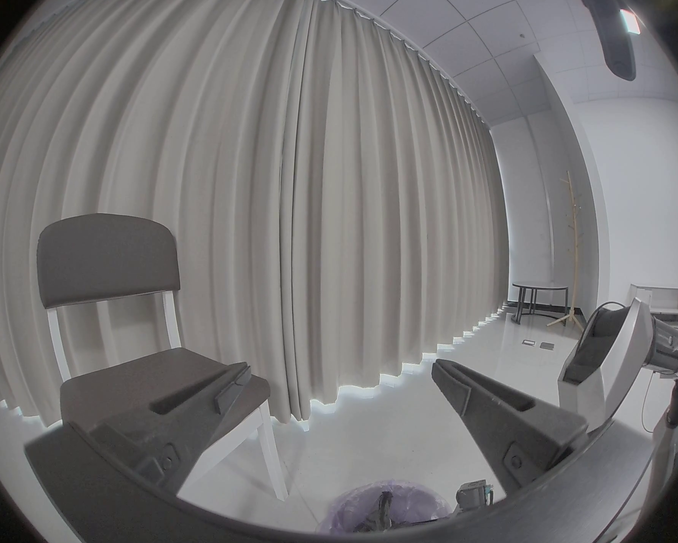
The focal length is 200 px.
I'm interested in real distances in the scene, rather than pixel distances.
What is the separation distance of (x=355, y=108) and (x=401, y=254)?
80.3cm

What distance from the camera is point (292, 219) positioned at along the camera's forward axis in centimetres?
67.4

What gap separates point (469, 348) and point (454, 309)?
380mm

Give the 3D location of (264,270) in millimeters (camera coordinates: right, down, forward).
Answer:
(-256, -2, 650)

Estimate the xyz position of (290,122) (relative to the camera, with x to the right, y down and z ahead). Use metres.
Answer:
(-0.185, -0.576, 0.635)

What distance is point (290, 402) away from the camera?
70.5cm

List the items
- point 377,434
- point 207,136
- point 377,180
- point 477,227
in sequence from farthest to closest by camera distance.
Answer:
1. point 477,227
2. point 377,180
3. point 377,434
4. point 207,136

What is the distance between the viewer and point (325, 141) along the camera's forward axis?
29.46 inches

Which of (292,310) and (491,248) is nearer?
(292,310)

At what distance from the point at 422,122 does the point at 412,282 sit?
1090 mm

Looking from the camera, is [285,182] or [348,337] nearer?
[285,182]

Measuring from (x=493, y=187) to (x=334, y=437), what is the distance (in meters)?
2.668

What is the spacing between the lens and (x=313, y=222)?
2.534 feet

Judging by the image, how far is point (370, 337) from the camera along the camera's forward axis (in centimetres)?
91.6

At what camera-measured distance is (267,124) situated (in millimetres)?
625

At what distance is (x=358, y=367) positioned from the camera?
0.950m

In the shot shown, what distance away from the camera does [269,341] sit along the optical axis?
663 millimetres

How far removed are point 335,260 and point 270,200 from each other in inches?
13.67

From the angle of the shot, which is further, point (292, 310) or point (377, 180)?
point (377, 180)

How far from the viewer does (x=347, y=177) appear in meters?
0.840

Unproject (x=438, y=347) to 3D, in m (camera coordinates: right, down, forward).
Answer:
(0.793, 0.602, 1.417)

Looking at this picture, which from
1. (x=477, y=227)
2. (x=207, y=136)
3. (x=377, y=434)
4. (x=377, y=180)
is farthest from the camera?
(x=477, y=227)

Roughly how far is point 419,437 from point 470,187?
1777 mm
